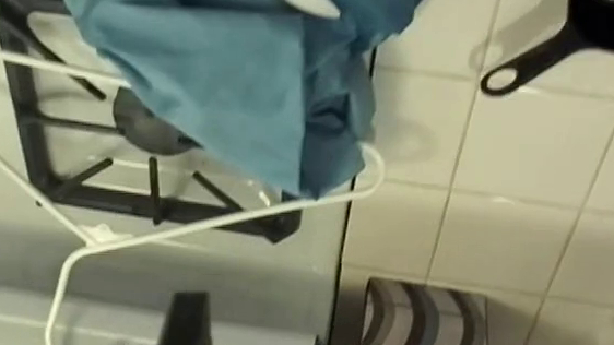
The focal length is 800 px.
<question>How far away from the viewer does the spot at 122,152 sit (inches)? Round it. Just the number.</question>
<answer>29</answer>
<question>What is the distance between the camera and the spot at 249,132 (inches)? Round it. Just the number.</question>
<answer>22</answer>
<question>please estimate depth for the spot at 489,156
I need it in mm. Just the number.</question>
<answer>666</answer>
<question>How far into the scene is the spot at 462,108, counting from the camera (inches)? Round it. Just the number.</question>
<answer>25</answer>
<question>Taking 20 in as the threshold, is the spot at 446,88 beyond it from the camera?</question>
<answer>yes</answer>
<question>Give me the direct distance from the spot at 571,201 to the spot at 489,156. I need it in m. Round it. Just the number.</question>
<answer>0.08</answer>
